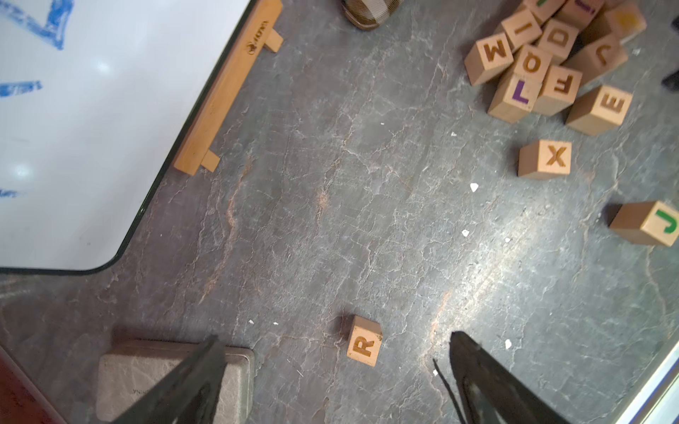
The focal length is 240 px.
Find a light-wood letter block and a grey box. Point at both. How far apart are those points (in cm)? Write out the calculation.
Light-wood letter block: at (366, 330), depth ≈ 23.9 cm
Grey box: at (135, 365), depth ≈ 25.3 cm
Gap across the image ≈ 24.8 cm
Depth gap = 25.3 − 23.9 = 1.4 cm
Distance = √(gap across the image² + depth gap²) = √(24.8² + 1.4²) = 24.8 cm
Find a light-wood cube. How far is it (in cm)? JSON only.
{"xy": [599, 109], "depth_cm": 23.2}
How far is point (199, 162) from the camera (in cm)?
24.8
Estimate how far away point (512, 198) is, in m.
0.26
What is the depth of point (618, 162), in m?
0.26
